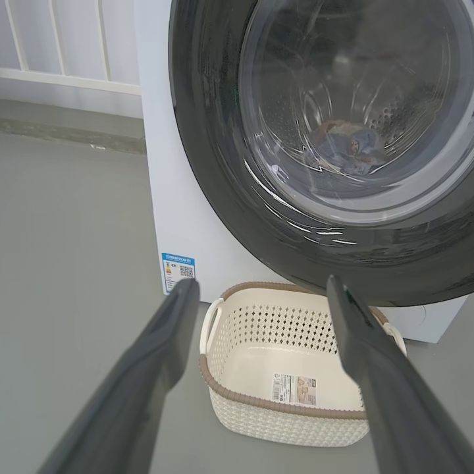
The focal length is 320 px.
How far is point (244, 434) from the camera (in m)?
0.47
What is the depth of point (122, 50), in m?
1.13
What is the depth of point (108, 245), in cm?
79.8
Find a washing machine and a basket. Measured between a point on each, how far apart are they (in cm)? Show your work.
Washing machine: pixel (418, 122), depth ≈ 43.2 cm
Basket: pixel (268, 347), depth ≈ 59.7 cm
Gap in the image plane ≈ 41.7 cm
Depth gap = 59.7 - 43.2 = 16.5 cm
Straight-line distance = √(gap in the image plane² + depth gap²) = √(41.7² + 16.5²) = 44.8 cm
